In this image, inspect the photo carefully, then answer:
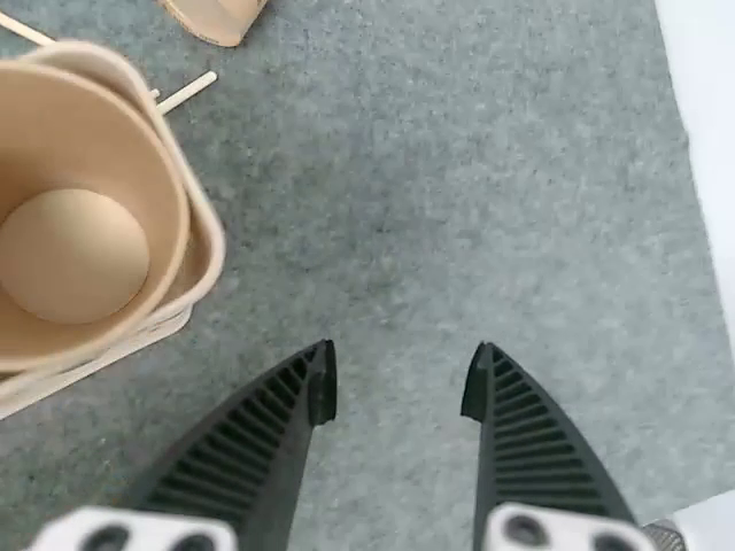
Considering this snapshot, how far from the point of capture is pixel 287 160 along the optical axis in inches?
12.33

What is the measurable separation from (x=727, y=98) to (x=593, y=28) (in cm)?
13.4

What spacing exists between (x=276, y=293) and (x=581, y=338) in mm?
219

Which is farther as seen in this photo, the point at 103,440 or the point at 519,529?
the point at 103,440

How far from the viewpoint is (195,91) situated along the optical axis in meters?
0.300

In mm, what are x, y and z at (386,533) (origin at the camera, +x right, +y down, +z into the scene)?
(14, 151, 301)

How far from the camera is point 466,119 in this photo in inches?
14.37

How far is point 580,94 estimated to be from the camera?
1.332ft

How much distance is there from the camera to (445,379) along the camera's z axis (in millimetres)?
328

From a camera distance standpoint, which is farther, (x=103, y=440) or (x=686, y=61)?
(x=686, y=61)

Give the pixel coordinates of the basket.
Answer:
[209, 246]

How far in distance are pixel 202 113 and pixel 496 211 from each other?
0.659 feet

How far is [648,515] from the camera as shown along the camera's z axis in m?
0.368

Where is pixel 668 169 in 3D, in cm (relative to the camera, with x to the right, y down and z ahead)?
(25.0, -8.2, 42.7)

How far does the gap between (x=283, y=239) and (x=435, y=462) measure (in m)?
0.163

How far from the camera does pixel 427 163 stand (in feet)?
1.143

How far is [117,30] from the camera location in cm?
29.0

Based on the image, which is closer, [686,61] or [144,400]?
[144,400]
